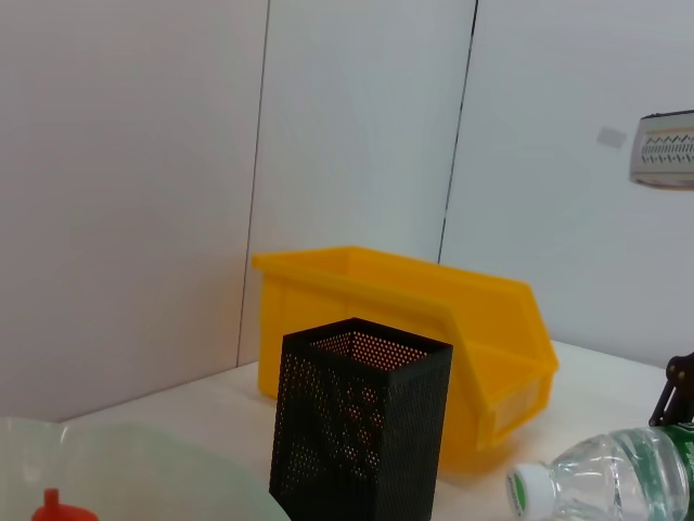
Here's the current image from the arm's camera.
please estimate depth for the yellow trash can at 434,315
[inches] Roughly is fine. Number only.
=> 17
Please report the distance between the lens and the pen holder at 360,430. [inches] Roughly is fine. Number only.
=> 13
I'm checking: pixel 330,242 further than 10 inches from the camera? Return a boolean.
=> True
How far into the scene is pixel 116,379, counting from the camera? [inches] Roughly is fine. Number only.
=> 20
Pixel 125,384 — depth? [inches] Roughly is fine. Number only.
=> 20
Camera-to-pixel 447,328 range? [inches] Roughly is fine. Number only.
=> 17
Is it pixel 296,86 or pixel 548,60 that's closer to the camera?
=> pixel 296,86
